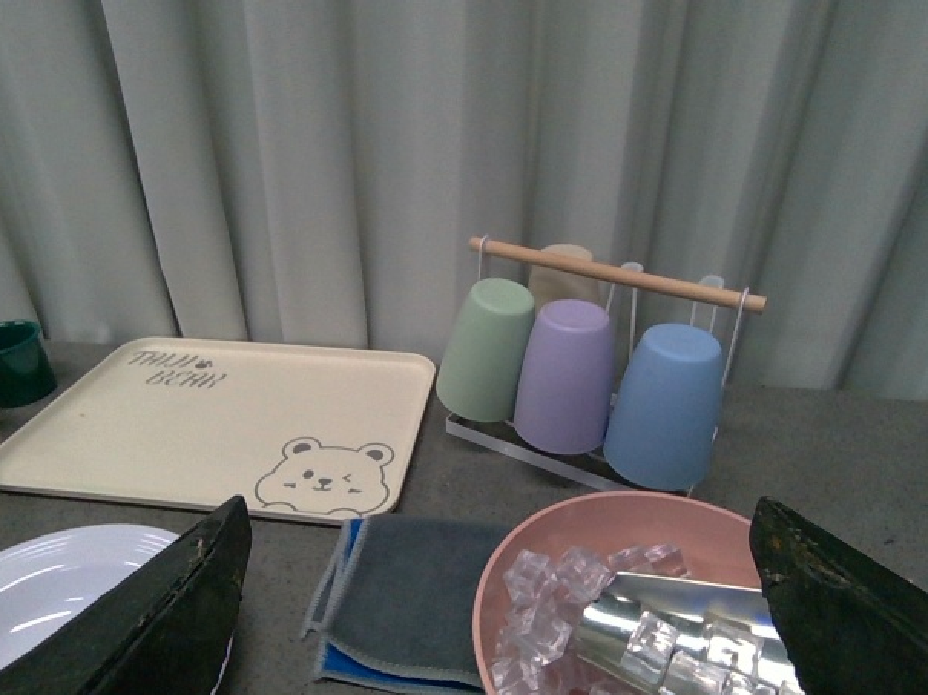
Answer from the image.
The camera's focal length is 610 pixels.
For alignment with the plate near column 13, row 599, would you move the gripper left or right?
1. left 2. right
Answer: 1
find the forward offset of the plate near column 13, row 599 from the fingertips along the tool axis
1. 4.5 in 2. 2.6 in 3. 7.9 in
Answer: 3
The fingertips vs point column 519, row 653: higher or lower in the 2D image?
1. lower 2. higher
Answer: 2
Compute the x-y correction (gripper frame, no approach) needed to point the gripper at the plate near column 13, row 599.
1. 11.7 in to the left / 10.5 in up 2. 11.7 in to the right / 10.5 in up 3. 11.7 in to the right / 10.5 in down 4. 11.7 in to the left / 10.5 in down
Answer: 4
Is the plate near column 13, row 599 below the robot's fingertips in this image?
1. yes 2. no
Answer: 1
